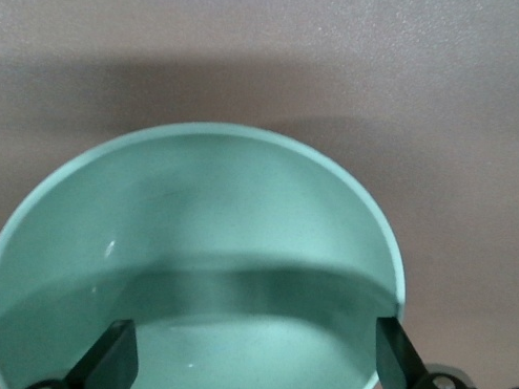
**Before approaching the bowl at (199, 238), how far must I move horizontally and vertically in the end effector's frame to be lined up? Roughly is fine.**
3 cm to the left, then 3 cm up

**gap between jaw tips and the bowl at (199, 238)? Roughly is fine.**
4 cm

